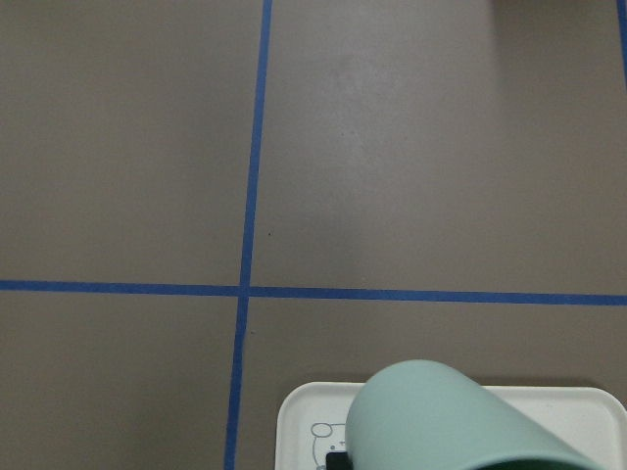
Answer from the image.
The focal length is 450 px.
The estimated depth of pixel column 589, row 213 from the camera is 18 inches.
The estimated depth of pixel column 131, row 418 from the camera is 16 inches.
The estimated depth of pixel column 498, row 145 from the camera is 18 inches.
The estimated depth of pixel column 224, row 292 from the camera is 17 inches.
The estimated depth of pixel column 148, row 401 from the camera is 16 inches.
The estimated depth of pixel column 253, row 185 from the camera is 18 inches.
